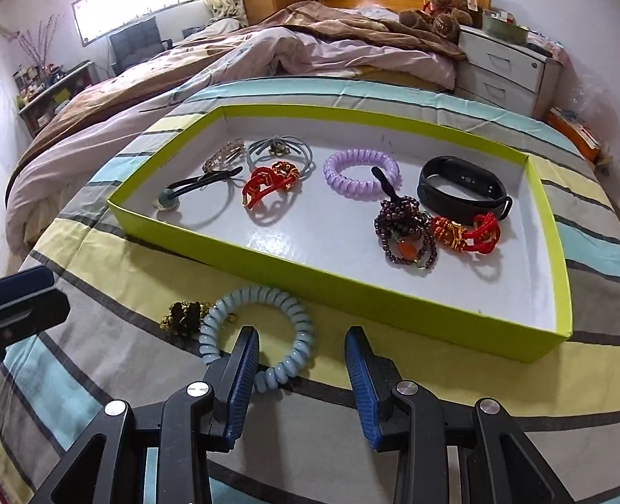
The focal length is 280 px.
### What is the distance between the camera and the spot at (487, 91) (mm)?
~870 mm

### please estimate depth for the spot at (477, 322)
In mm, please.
~94 mm

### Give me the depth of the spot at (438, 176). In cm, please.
~19.1 cm

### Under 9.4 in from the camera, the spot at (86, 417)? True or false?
true

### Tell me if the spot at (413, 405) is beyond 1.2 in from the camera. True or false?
true

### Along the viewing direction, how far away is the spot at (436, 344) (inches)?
~4.6 in

